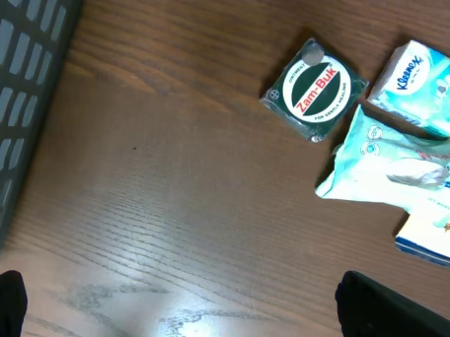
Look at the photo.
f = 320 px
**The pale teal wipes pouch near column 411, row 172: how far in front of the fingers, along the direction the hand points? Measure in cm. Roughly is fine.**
Roughly 16 cm.

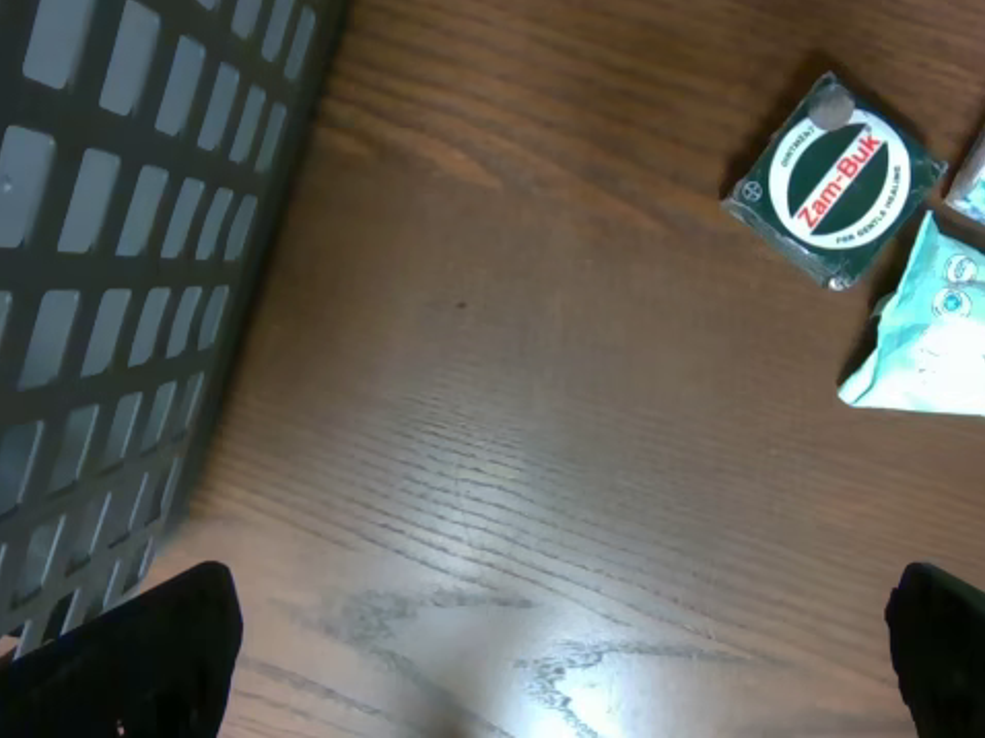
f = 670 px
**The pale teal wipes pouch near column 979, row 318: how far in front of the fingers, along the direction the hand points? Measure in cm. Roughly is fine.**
Roughly 17 cm.

